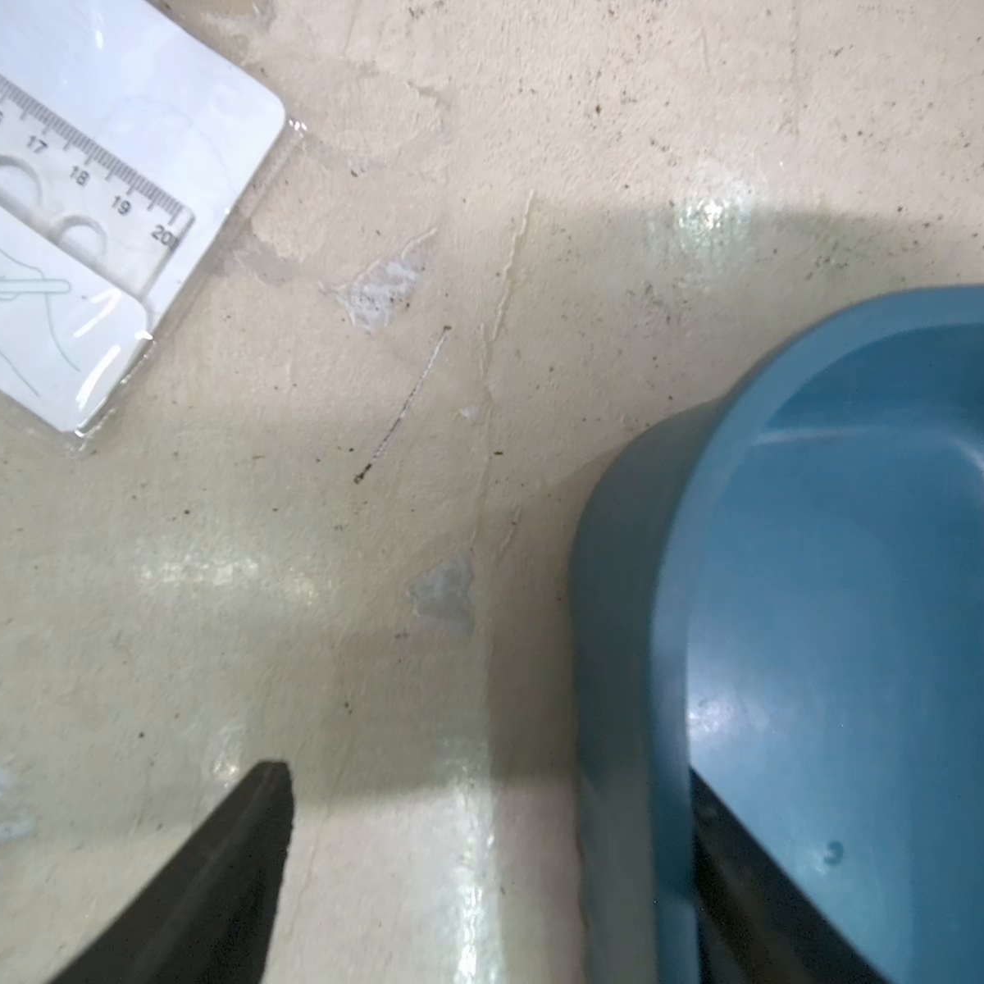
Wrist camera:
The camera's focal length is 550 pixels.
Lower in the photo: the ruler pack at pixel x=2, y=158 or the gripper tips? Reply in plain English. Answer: In the photo, the gripper tips appear lower than the ruler pack at pixel x=2, y=158.
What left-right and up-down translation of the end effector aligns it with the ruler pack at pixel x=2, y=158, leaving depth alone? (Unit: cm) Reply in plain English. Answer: Jog 9.5 cm to the left and 9.2 cm up.
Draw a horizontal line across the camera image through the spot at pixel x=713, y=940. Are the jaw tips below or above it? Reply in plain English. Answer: In the camera image, the jaw tips are above the spot at pixel x=713, y=940.
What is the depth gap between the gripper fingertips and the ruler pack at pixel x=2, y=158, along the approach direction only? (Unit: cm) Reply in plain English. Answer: 6.1 cm from the fingertips.
